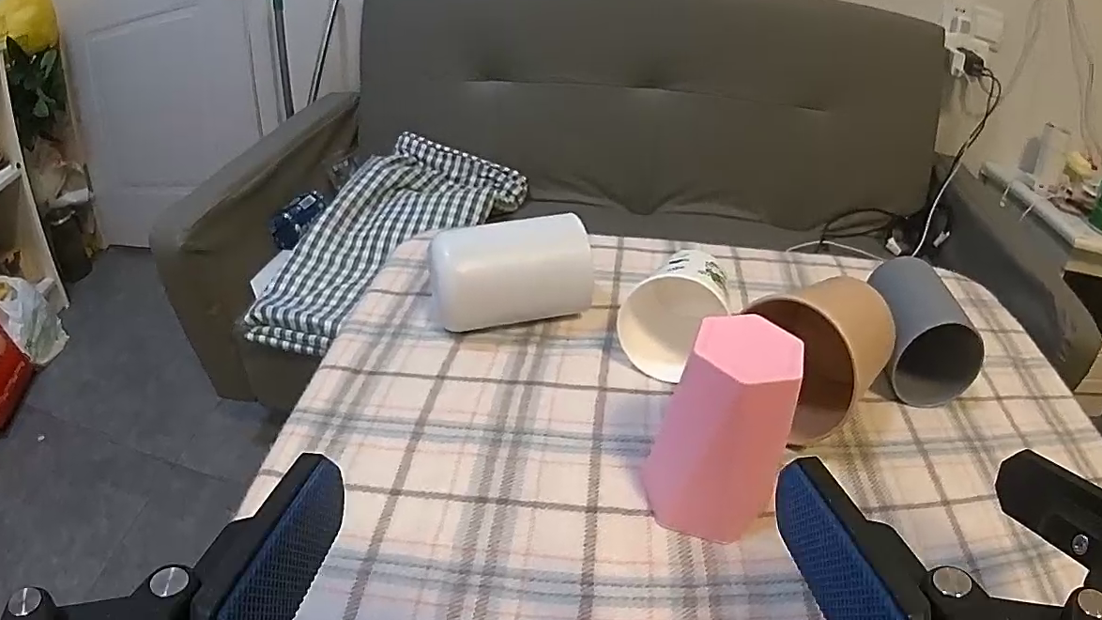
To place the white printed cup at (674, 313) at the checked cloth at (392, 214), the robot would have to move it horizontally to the left in the image.
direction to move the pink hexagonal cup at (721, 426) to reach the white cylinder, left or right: left
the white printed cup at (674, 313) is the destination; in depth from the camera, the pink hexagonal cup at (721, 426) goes farther
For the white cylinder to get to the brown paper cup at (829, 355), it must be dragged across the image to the right.
